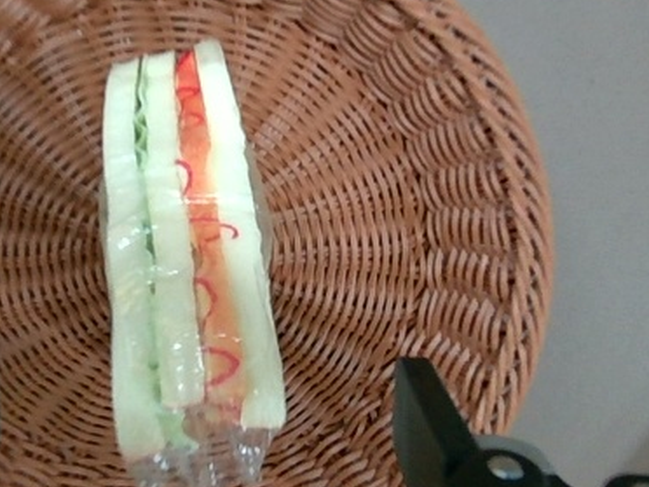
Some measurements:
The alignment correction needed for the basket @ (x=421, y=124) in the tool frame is 85 mm to the right and 42 mm up.
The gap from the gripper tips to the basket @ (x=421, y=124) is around 161 mm.
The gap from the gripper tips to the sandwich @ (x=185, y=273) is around 46 mm.
